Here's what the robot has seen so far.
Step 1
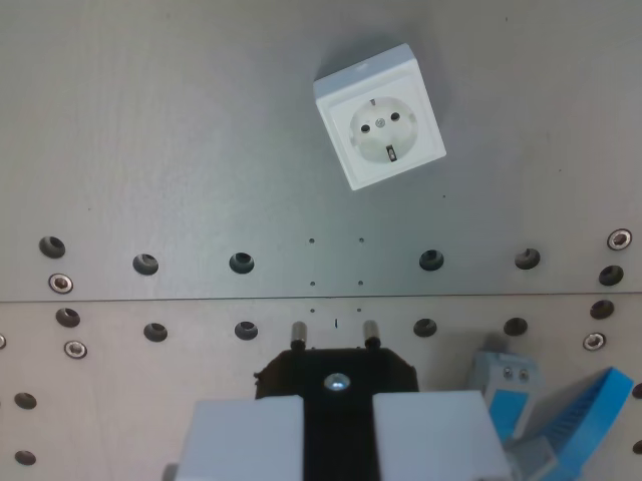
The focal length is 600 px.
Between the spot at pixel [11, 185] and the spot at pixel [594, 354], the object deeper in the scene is the spot at pixel [594, 354].
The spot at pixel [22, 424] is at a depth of 52.2cm.
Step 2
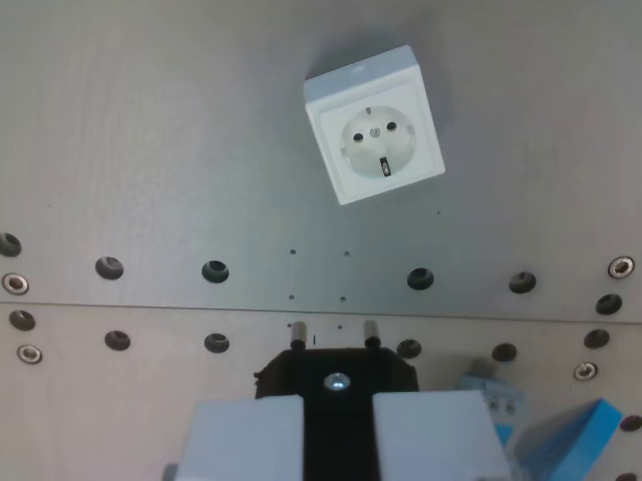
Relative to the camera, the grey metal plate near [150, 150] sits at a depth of 37.0cm.
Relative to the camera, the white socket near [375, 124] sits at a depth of 32.9cm.
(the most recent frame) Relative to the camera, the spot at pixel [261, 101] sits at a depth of 35.5cm.
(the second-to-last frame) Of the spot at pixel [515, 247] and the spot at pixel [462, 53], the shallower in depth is the spot at pixel [462, 53].
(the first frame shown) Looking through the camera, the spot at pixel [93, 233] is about 43.5cm away.
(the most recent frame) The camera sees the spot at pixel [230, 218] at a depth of 39.2cm.
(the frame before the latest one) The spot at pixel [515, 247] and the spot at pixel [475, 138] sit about 9.1cm from each other.
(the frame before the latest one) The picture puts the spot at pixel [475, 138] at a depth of 40.5cm.
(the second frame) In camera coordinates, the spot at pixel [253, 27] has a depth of 33.6cm.
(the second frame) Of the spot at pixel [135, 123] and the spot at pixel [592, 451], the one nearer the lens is the spot at pixel [135, 123].
